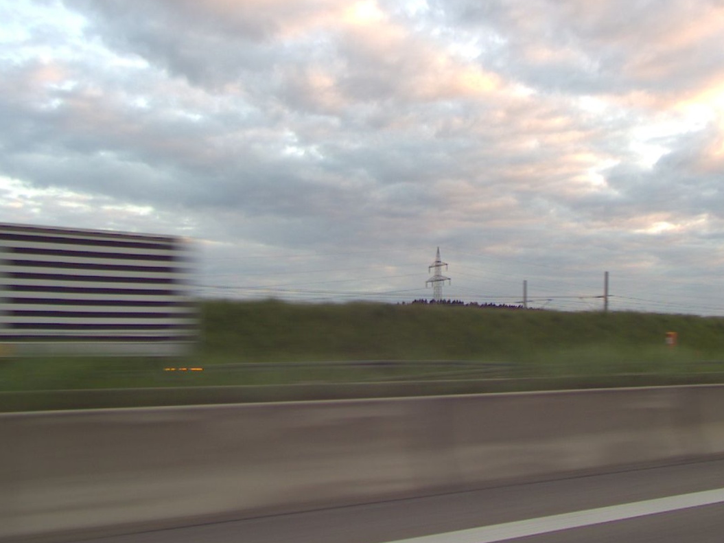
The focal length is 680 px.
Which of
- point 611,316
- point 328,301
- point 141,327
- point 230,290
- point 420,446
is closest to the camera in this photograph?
point 420,446

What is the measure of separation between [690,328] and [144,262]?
3759cm

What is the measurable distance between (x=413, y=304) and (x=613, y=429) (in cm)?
2823

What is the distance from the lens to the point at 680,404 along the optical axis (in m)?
7.54

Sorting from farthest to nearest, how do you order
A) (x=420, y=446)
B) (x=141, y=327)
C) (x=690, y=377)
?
(x=141, y=327), (x=690, y=377), (x=420, y=446)

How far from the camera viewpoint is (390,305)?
3445cm

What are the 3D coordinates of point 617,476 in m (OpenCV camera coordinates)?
(2.58, 1.98, 6.56)

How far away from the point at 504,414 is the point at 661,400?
2221 mm

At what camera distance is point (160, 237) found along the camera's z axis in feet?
55.7

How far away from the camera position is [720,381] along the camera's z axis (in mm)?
8262

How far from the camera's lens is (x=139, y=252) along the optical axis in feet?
55.2

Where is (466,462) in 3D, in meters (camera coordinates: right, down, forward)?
(0.96, 1.68, 6.05)

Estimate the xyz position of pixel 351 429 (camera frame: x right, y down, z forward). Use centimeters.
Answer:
(-9, 128, 566)

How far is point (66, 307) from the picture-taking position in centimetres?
1598

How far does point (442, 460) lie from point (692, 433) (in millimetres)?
3451

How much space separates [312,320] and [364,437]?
1020 inches

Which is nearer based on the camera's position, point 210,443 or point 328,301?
point 210,443

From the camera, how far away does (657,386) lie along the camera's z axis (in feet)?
24.6

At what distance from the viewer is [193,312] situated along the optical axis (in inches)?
676

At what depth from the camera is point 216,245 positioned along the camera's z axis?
17629mm

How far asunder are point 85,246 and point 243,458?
12437 mm

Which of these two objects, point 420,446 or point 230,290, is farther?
point 230,290
